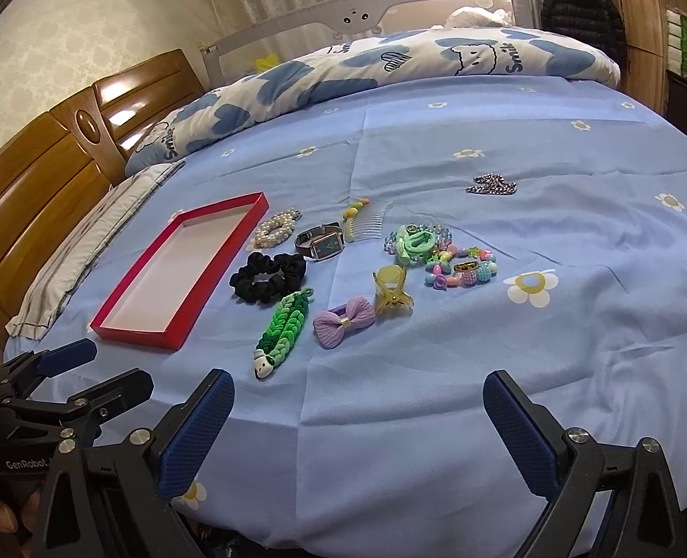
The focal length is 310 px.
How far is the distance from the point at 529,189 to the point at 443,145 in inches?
7.66

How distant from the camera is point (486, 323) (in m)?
0.21

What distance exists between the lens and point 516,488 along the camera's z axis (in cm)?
12.7

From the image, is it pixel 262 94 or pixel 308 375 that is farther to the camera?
pixel 262 94

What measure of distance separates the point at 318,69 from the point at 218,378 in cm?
107.0

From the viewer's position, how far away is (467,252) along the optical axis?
0.909ft

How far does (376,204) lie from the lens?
0.39 metres

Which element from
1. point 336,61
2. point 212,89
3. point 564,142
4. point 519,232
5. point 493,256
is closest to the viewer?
point 493,256

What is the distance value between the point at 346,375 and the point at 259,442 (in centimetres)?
8.3

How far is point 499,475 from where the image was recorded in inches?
5.34

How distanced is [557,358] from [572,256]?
0.393 feet

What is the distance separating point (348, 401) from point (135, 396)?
13.7 cm

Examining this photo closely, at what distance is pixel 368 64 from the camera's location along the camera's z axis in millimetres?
809

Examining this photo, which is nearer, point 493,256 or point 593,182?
point 493,256

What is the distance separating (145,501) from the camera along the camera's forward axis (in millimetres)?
40

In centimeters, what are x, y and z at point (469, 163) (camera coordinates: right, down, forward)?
(18.6, -17.3, 40.5)

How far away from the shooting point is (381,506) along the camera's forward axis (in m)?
0.15

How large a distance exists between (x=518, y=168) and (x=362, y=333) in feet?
1.10

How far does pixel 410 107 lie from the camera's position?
66.6cm

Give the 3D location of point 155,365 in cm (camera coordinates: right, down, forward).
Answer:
(-20.6, 9.2, 27.7)

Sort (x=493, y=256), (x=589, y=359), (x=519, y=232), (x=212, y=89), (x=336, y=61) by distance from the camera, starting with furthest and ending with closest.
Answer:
1. (x=212, y=89)
2. (x=336, y=61)
3. (x=519, y=232)
4. (x=493, y=256)
5. (x=589, y=359)

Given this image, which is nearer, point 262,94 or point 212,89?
point 262,94

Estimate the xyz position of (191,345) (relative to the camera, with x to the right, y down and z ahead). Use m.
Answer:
(-0.161, 0.069, 0.289)
